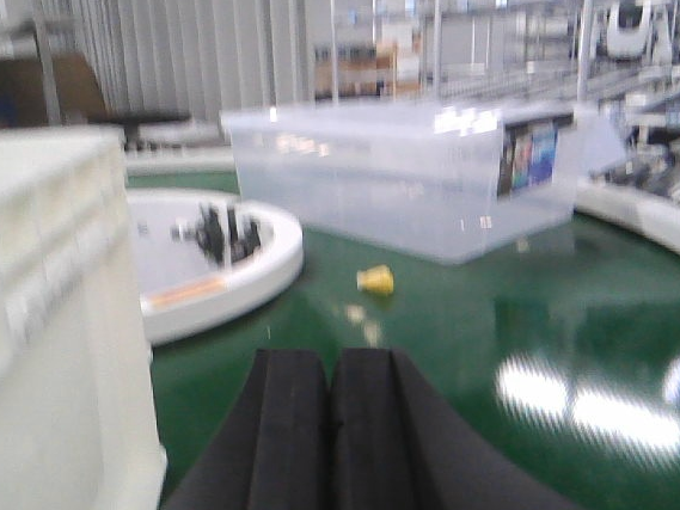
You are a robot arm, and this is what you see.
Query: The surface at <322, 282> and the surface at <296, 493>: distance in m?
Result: 0.669
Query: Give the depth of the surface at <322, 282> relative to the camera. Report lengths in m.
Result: 0.750
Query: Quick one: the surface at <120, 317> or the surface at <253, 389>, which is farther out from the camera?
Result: surface at <120, 317>
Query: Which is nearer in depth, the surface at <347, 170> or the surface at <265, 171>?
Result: surface at <347, 170>
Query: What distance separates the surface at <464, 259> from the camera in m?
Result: 0.804
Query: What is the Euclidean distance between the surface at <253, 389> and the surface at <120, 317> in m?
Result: 0.274
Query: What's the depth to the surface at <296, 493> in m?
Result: 0.081
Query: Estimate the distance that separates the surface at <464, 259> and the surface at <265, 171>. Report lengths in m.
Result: 0.435
